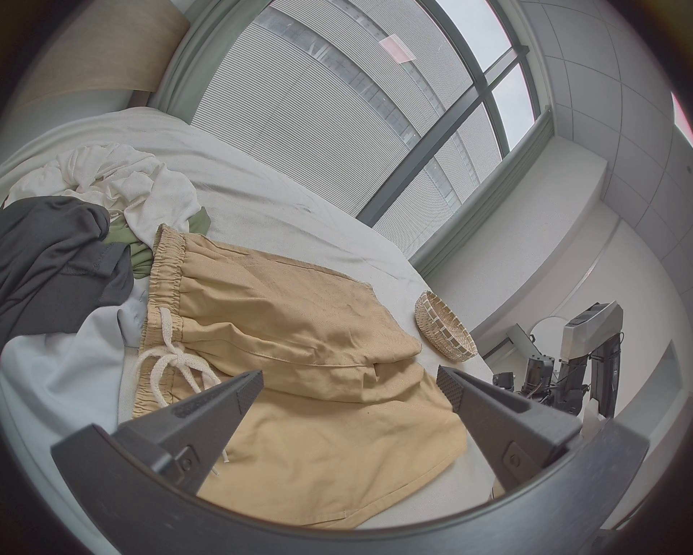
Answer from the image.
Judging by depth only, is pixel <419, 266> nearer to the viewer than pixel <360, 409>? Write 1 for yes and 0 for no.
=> 0
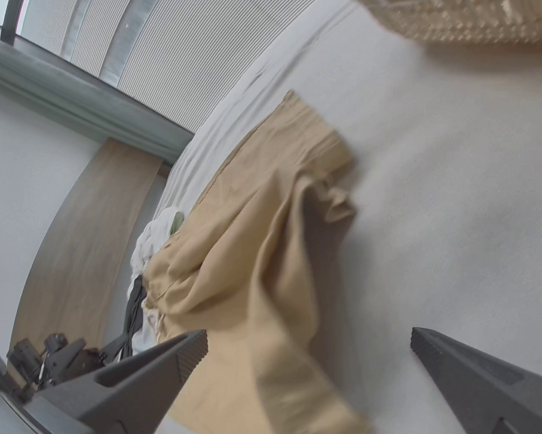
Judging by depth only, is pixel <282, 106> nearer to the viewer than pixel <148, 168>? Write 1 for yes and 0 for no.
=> 1
